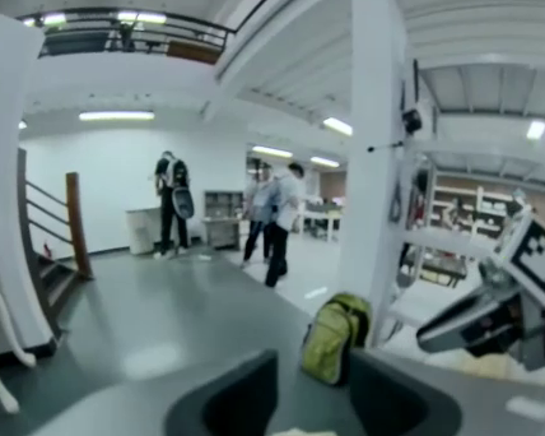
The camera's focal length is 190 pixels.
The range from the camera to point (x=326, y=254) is 3.95 meters.
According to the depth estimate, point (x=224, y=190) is 4.15 meters from the camera.
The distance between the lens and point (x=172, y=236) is 3.42 meters.
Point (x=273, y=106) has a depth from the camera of 3.22 meters.
